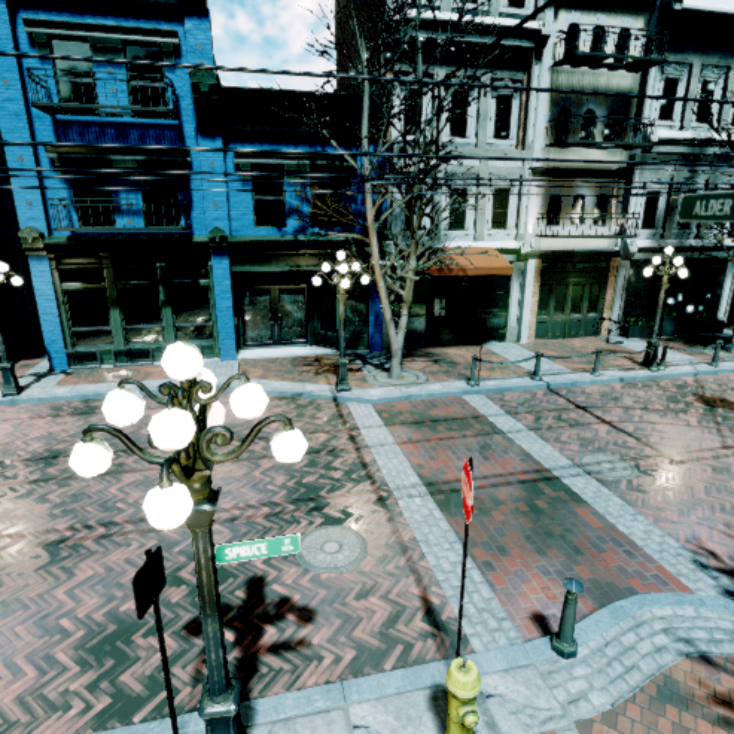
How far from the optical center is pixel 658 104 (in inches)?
663

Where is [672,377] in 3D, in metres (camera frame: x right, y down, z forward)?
(9.25, 0.32, 14.47)

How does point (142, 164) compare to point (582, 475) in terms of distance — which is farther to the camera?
point (142, 164)

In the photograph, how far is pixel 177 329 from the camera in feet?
50.5

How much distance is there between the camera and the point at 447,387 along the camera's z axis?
1318cm

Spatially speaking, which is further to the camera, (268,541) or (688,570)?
(688,570)

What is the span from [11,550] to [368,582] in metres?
5.21

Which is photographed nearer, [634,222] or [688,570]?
[688,570]

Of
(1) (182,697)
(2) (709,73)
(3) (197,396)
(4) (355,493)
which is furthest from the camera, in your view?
(2) (709,73)

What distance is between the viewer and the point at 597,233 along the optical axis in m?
18.0

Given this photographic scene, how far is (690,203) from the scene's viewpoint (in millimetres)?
8419

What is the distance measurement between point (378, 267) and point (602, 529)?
8.15 meters

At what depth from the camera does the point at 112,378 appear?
1396 cm

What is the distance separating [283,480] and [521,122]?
14.5 m

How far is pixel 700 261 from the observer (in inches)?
754

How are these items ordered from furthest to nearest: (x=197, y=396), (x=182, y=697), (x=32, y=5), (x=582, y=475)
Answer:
(x=32, y=5) → (x=582, y=475) → (x=182, y=697) → (x=197, y=396)

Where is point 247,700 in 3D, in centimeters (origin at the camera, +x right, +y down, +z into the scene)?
(-119, 332, 477)

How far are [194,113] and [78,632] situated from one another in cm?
1311

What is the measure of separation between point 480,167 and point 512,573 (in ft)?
44.7

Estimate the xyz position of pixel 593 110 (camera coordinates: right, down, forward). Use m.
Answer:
(7.94, -8.99, 16.65)

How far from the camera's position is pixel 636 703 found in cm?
465

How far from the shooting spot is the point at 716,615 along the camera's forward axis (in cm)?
575

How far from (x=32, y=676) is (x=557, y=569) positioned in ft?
20.7
